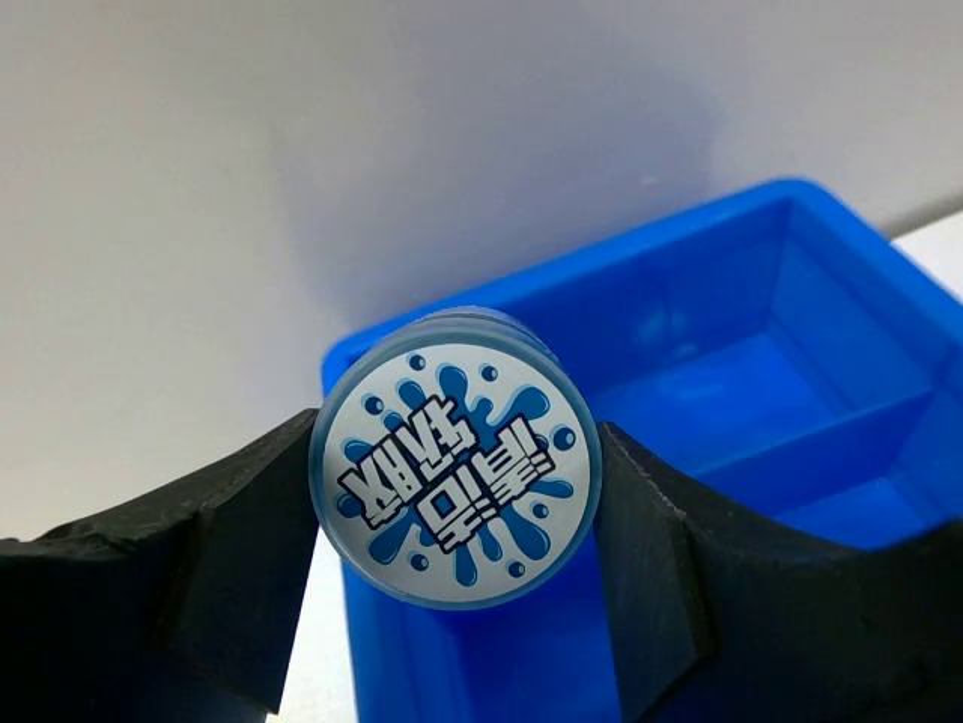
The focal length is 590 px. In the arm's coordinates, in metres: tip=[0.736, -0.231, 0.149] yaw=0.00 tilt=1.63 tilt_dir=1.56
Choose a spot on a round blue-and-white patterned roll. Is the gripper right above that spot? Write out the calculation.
Round blue-and-white patterned roll: pixel (455, 455)
Spot straight below the gripper: (457, 433)
Error right in the picture ≈ 0.006 m
Error up in the picture ≈ -0.023 m
Picture right, in the arm's axes = (cos(yaw), sin(yaw)) = (cos(0.00), sin(0.00)) = (1.000, 0.000)
Picture up, in the arm's axes = (-sin(yaw), cos(yaw)) = (0.000, 1.000)
Move = error right · picture right + error up · picture up = 0.006 · (1.000, 0.000) + (-0.023) · (0.000, 1.000) = (0.006, -0.023) m
New position = tip + move = (0.736, -0.231) + (0.006, -0.023) = (0.742, -0.254) m
Distance to move = √(0.006² + (-0.023)²) = 0.024 m
Lined up (within 0.02 m)? 0.024 ≥ 0.02, so no
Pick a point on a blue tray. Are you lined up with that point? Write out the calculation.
Blue tray: pixel (783, 377)
Spot straight below the gripper: (457, 433)
Error right in the picture ≈ 0.115 m
Error up in the picture ≈ 0.079 m
Picture right, in the arm's axes = (cos(yaw), sin(yaw)) = (cos(0.00), sin(0.00)) = (1.000, 0.000)
Picture up, in the arm's axes = (-sin(yaw), cos(yaw)) = (0.000, 1.000)
Move = error right · picture right + error up · picture up = 0.115 · (1.000, 0.000) + 0.079 · (0.000, 1.000) = (0.115, 0.079) m
New position = tip + move = (0.736, -0.231) + (0.115, 0.079) = (0.851, -0.152) m
Distance to move = √(0.115² + 0.079²) = 0.140 m
Lined up (within 0.02 m)? 0.140 ≥ 0.02, so no
